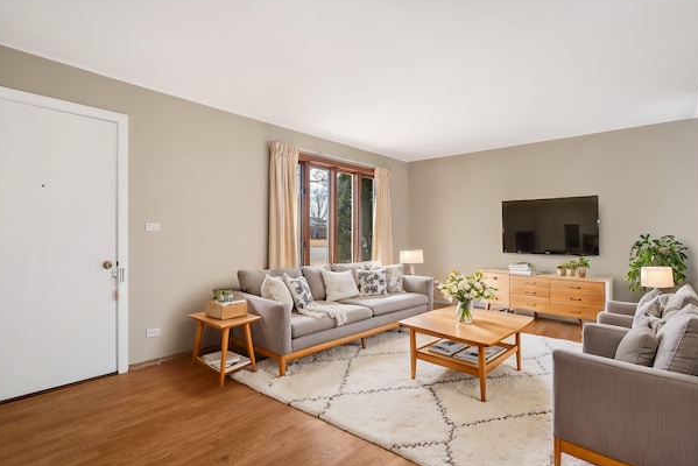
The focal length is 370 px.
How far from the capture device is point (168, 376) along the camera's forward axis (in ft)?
11.0

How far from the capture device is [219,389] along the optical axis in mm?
3084

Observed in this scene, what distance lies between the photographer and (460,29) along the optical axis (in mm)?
2598

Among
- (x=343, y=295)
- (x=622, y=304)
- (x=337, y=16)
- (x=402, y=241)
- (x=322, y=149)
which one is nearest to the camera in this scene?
(x=337, y=16)

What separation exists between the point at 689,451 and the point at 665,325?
0.68m

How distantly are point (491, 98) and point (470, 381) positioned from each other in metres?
2.83

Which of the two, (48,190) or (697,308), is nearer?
(697,308)

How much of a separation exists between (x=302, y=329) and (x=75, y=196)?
7.56 ft

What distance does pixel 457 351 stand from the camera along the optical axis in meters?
3.27

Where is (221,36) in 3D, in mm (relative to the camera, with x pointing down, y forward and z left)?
(-1425, 2665, 925)

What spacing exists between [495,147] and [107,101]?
5.43 m

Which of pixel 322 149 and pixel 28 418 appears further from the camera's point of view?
pixel 322 149

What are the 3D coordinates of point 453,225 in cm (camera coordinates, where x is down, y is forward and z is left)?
(-14, 670, -188)

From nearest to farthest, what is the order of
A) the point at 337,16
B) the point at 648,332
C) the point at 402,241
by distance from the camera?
the point at 648,332, the point at 337,16, the point at 402,241

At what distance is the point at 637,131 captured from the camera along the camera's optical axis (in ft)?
16.5

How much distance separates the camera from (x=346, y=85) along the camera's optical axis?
11.7 feet

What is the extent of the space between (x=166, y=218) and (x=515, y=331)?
138 inches

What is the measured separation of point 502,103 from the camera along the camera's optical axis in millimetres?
4091

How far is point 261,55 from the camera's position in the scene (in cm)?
295

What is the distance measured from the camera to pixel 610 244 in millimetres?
5240

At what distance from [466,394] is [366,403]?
0.82 meters

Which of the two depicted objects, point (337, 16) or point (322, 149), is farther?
point (322, 149)

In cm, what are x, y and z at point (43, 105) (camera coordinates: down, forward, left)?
(-104, 296, 250)
